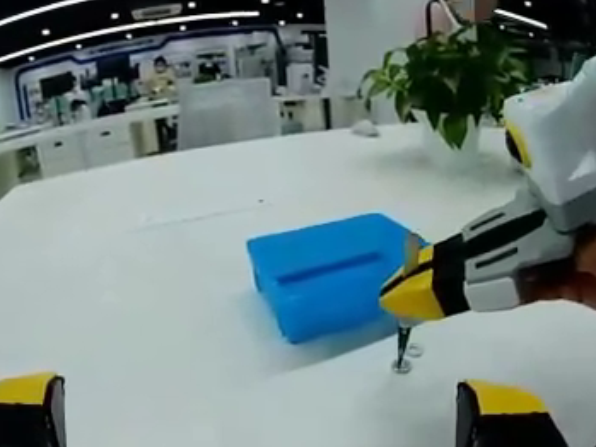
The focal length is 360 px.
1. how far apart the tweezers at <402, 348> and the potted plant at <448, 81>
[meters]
0.582 m.
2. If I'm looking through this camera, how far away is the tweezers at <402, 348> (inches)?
10.8 in.
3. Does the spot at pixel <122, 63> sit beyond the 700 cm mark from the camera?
No.
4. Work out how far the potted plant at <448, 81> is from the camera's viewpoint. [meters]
0.648 m.
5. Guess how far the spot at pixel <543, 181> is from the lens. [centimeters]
15.5 cm.
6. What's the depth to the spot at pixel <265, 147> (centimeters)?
105.6 cm.
